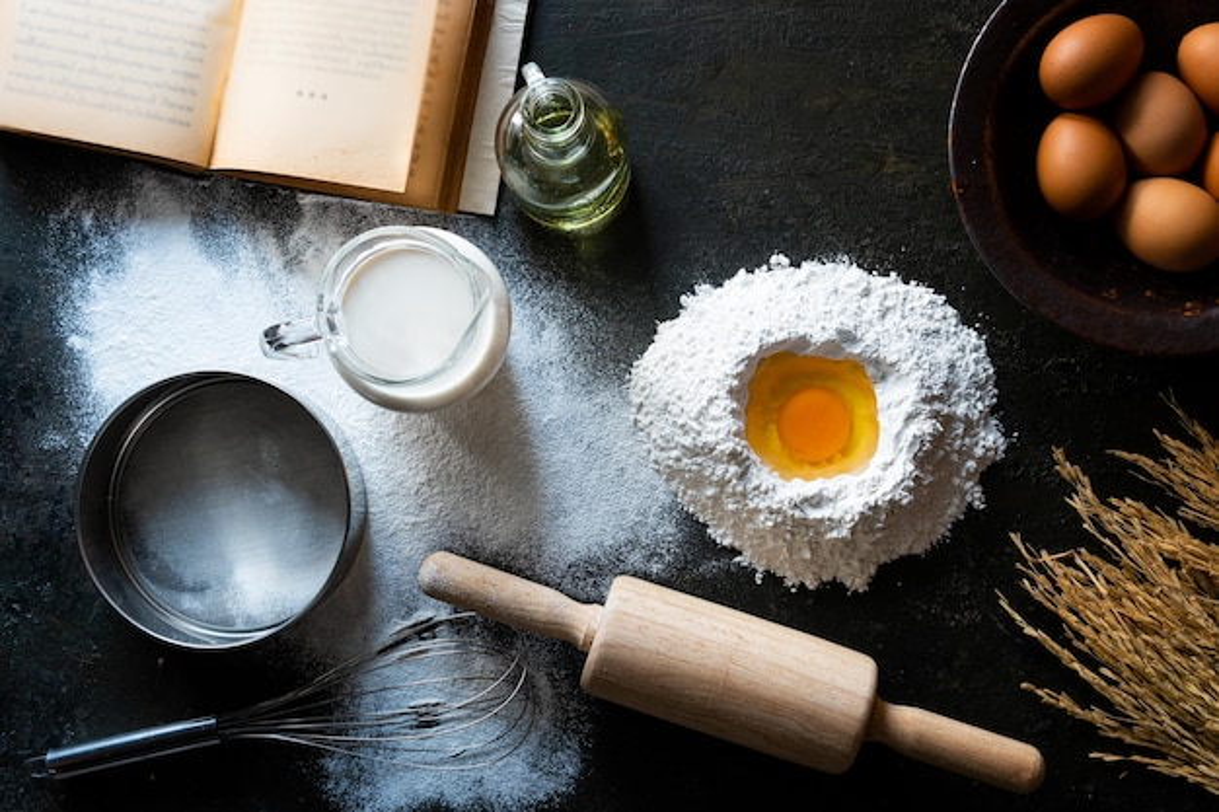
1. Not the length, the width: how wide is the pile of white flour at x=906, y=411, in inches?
8.2 in.
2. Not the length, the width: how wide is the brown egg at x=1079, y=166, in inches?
1.8 in.
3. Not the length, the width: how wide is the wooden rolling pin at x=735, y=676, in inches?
2.5 in.
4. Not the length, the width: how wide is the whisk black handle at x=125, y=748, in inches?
0.6 in.
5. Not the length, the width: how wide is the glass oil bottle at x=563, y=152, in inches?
2.8 in.
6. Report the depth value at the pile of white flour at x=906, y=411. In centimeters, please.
101.4 cm.
